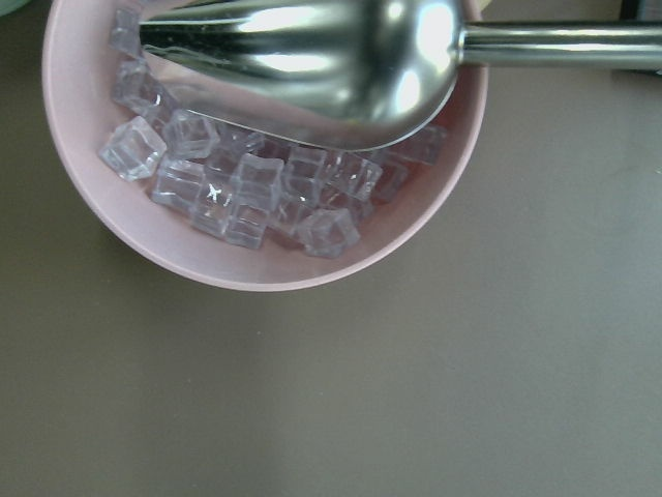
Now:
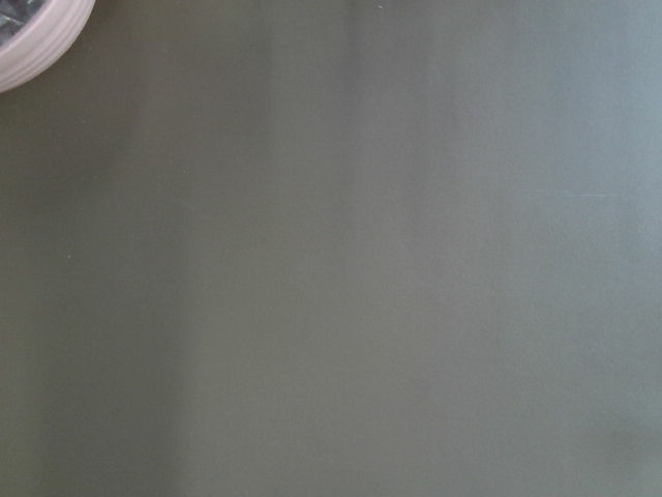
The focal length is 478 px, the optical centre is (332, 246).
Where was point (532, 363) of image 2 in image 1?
out of view
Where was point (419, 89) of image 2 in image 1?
out of view
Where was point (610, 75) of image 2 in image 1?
out of view
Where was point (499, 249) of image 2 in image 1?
out of view
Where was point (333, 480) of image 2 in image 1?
out of view
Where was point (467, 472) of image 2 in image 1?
out of view
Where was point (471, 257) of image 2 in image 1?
out of view
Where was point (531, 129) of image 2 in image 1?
out of view
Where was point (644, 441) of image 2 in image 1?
out of view
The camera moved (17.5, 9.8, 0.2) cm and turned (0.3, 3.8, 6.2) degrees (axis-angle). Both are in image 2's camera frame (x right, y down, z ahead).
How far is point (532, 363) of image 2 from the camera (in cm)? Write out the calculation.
Match in image 1: out of view, so can't triangulate
Depth by eye ≈ 33.9 cm
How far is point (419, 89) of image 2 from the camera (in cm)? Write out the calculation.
Match in image 1: out of view, so can't triangulate
Depth by eye ≈ 32.8 cm
